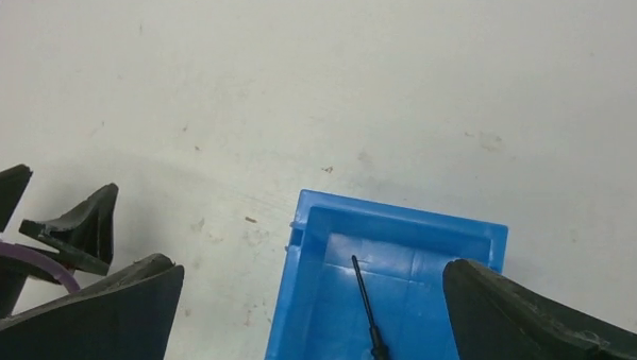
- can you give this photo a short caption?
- a gripper reaches over a blue bin on a marked white surface.
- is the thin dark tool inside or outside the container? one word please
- inside
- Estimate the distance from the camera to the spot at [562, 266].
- 413 mm
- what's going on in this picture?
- a robot's or hand-held gripper's black fingers are above a scuffed white surface, where a blue plastic bin holds a thin dark tool that looks like a screwdriver.
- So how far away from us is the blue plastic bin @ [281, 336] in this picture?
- 324 mm
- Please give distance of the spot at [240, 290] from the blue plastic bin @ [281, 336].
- 130 mm
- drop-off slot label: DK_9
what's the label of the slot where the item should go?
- the item should go in the slot labelled DK_9.
